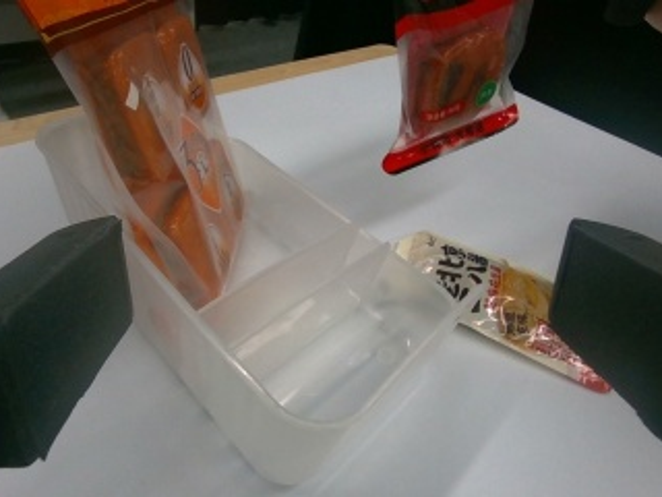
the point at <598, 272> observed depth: 3 in
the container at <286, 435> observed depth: 6 in
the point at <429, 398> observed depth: 11 in
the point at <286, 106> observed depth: 20 in
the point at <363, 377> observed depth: 11 in
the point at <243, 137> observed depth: 18 in
